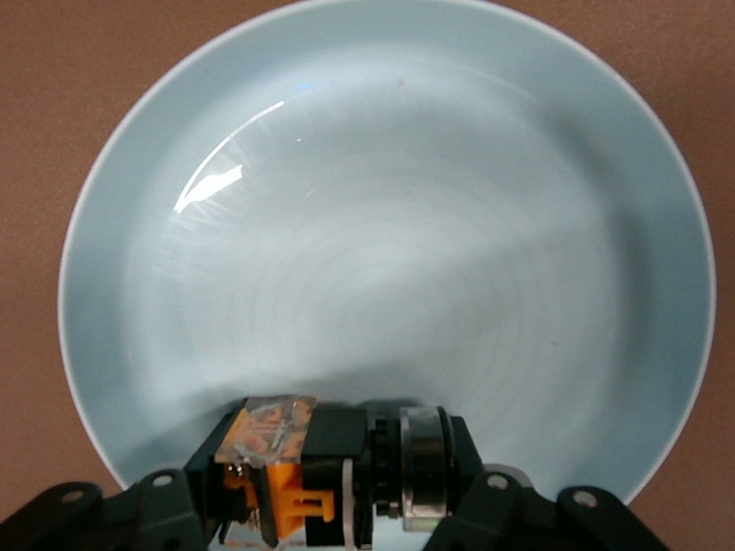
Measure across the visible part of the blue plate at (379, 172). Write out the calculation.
Actual size ≈ 17.3 cm
Edges: (67, 234), (712, 257)
Apparent size = √((712 − 67)² + (257 − 234)²) = 645 px
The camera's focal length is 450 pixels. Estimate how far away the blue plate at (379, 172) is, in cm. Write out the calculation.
Depth = focal length × actual size ÷ apparent size = 450 × 17.3 ÷ 645 = 12.1 cm
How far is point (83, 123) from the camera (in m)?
0.128
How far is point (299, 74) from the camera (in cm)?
12.0
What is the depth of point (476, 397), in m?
0.151
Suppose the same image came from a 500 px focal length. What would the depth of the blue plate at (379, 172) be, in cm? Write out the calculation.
Depth = focal length × actual size ÷ apparent size = 500 × 17.3 ÷ 645 = 13.4 cm
